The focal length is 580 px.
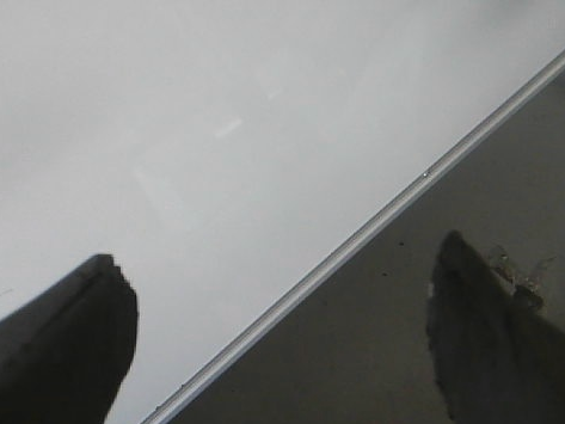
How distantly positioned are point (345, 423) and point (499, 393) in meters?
1.065

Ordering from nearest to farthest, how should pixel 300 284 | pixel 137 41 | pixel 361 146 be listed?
pixel 137 41 → pixel 361 146 → pixel 300 284

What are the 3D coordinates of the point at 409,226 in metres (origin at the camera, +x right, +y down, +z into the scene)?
(0.254, 0.028, 1.182)

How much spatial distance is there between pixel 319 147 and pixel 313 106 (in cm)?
3.1

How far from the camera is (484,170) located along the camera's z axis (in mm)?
1196

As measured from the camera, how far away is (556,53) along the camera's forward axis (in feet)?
1.548

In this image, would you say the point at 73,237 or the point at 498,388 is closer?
the point at 498,388

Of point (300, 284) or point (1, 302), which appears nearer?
point (1, 302)

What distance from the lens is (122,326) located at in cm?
11.3

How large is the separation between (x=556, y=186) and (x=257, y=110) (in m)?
0.999

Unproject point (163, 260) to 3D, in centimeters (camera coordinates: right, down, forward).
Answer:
(-7.4, 3.0, 36.8)

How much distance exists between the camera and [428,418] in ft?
3.539

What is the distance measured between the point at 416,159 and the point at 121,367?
36.7cm

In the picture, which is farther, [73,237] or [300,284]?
[300,284]

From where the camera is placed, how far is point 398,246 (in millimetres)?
1174

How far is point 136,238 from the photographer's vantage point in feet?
1.148

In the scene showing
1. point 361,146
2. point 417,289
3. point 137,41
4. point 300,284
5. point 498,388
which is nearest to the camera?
point 498,388

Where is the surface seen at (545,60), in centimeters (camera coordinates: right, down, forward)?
(21.2, -12.3, 46.9)

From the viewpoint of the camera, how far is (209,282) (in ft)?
1.303

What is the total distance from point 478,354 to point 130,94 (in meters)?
0.250

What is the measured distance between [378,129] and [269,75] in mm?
104

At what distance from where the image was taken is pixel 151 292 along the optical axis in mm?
375

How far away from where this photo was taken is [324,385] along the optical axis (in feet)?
3.660
